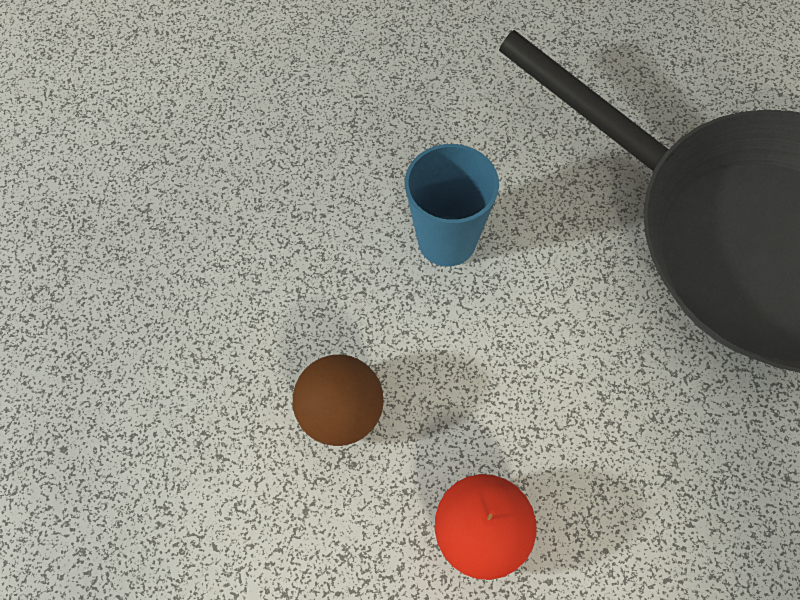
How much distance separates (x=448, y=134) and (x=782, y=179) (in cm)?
29.6

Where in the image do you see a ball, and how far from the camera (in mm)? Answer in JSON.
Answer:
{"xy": [337, 400], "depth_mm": 525}

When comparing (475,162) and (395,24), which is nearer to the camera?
(475,162)

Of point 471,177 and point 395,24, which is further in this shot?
point 395,24

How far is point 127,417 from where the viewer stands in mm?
590

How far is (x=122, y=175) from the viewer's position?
2.250 feet

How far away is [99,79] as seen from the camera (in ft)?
2.407

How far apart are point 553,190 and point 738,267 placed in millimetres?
166

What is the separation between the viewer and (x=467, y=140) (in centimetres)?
69.6

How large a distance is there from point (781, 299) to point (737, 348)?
0.095 metres

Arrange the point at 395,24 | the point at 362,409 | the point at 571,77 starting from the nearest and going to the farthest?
the point at 362,409, the point at 571,77, the point at 395,24

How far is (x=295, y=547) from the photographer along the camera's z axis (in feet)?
1.795

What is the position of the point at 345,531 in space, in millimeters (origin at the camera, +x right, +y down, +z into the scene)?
(-39, 168, 551)

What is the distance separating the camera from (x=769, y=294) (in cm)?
62.1

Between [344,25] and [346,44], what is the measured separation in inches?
0.98

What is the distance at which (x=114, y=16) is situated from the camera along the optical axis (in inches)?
30.23

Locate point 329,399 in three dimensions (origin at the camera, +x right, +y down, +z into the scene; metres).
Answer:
(-0.049, 0.069, 0.525)

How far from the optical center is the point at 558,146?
691 mm
